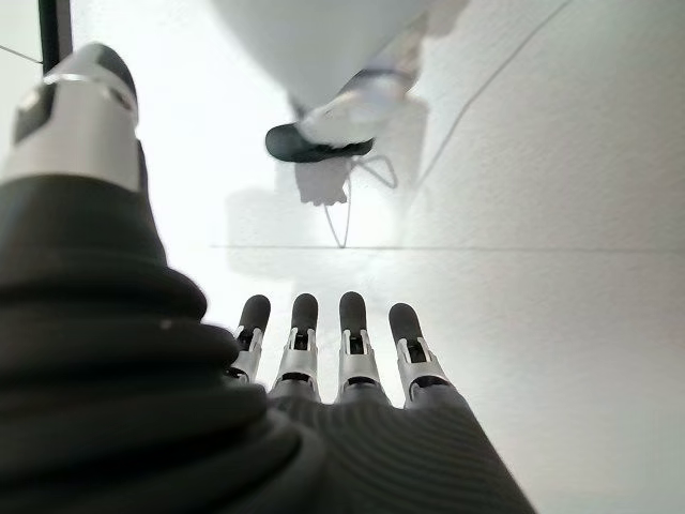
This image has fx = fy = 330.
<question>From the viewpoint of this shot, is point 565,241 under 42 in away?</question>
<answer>yes</answer>
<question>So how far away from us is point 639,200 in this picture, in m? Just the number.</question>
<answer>0.595</answer>
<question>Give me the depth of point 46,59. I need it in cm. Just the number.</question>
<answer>52.6</answer>
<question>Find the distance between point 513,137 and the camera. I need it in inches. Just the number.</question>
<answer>22.7</answer>
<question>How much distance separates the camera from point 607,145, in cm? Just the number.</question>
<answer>58.0</answer>
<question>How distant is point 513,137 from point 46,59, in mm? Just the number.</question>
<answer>756</answer>
